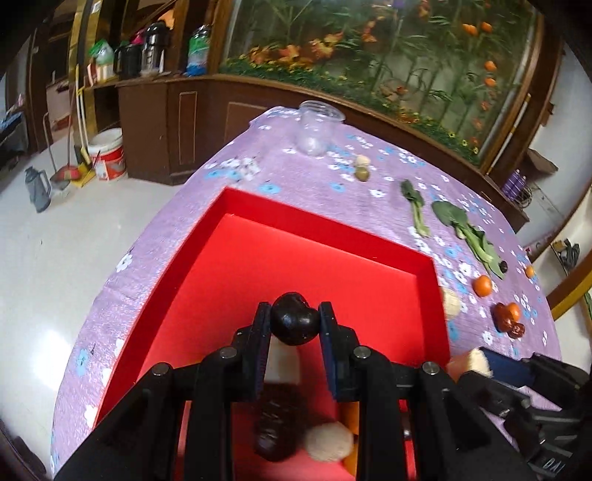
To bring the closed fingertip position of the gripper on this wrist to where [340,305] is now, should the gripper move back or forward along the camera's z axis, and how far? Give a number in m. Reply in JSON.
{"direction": "forward", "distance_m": 0.061}

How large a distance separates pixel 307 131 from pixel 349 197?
0.453 feet

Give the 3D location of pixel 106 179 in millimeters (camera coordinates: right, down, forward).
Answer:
(-1406, -517, 1191)

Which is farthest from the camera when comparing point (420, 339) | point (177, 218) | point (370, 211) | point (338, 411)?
point (370, 211)

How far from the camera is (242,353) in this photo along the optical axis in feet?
0.260

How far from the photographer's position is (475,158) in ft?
3.468

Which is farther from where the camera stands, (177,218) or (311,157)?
(311,157)

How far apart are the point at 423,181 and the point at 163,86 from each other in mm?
1276

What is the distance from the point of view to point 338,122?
0.334 metres

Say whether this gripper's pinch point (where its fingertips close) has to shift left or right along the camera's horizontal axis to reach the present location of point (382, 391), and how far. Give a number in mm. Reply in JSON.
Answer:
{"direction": "right", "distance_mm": 27}

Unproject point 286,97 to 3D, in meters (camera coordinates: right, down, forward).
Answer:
(-0.046, -0.799, 1.003)

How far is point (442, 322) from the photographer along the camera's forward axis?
0.169m

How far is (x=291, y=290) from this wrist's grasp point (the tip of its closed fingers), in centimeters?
6.0

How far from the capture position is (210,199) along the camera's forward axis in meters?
0.236

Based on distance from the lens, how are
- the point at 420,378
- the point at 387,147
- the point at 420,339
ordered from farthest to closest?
the point at 387,147 > the point at 420,339 > the point at 420,378

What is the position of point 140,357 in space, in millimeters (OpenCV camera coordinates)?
(-104, 72, 113)

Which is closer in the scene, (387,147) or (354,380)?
(354,380)

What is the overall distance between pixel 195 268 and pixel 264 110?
3.872 feet

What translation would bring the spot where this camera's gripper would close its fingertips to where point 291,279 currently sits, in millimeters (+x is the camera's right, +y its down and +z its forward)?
(-3, -8, 67)

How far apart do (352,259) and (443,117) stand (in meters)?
1.395

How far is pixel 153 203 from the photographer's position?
119.9cm

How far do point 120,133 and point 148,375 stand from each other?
1794 millimetres

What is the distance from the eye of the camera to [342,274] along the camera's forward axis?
0.215m

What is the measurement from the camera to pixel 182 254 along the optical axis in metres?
0.156

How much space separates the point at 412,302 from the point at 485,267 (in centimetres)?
23.8

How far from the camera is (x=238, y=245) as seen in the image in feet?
0.676

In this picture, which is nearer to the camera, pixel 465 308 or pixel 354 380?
pixel 354 380
